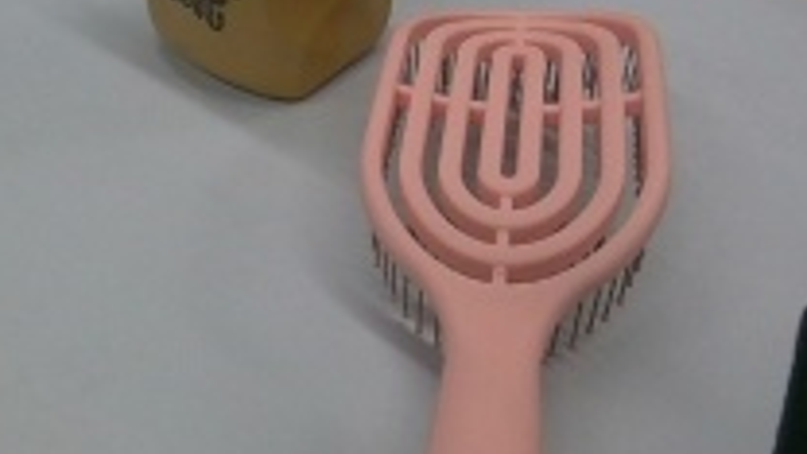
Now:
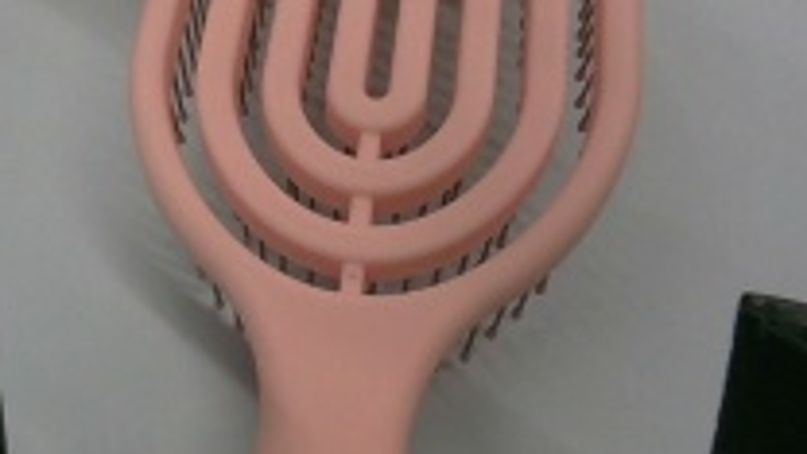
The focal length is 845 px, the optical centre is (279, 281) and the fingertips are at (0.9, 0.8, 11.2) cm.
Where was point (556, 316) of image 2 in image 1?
[633, 330]
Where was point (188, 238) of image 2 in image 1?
[398, 256]
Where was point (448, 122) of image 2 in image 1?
[553, 189]
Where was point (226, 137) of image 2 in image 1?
[419, 198]
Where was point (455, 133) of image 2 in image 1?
[559, 194]
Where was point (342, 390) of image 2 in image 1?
[498, 334]
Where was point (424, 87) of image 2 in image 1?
[538, 172]
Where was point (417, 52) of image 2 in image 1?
[532, 153]
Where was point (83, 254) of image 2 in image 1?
[313, 292]
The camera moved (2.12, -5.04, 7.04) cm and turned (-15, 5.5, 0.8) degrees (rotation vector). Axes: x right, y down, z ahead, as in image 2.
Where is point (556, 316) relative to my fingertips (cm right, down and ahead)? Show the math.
Same point in image 1: (633, 330)
Lens distortion: small
With the camera's turn undone = (633, 330) rotated by (15, -5.5, -0.8) degrees = (546, 104)
Parallax in y = 104 - 316 = -212 px
Pixels from centre = 104 - 281 = -177 px
Depth = (focal length * move down - pixels from centre * move ahead) / parallax = (845 * (-5.04) - (-177) * 7.04) / (-212) = (-4258.8 - (-1246.08)) / (-212) = -3012.72 / (-212) = 14.2 cm
Right of the camera = (x - centre x) * depth / focal length = (556 - 279) * 14.2 / 845 = 4.7 cm
Down from the camera = (y - centre y) * depth / focal length = (316 - 281) * 14.2 / 845 = 0.6 cm
Offset = (right, down, depth) - fingertips = (4.7, 0.6, 14.2) - (0.9, 0.8, 11.2) = (3.8, -0.2, 3.0) cm
Would the fingertips close on that exact spot? no
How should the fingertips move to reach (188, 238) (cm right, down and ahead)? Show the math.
Same point in image 1: (398, 256)
Lens distortion: small
With the camera's turn undone = (398, 256) rotated by (15, -5.5, -0.8) degrees = (317, 28)
Parallax in y = 28 - 238 = -210 px
Pixels from centre = 28 - 281 = -253 px
Depth = (focal length * move down - pixels from centre * move ahead) / parallax = (845 * (-5.04) - (-253) * 7.04) / (-210) = (-4258.8 - (-1781.12)) / (-210) = -2477.68 / (-210) = 11.8 cm
Right of the camera = (x - centre x) * depth / focal length = (188 - 279) * 11.8 / 845 = -1.3 cm
Down from the camera = (y - centre y) * depth / focal length = (238 - 281) * 11.8 / 845 = -0.6 cm
Offset = (right, down, depth) - fingertips = (-1.3, -0.6, 11.8) - (0.9, 0.8, 11.2) = (-2.2, -1.4, 0.6) cm
Would the fingertips close on that exact spot? maybe
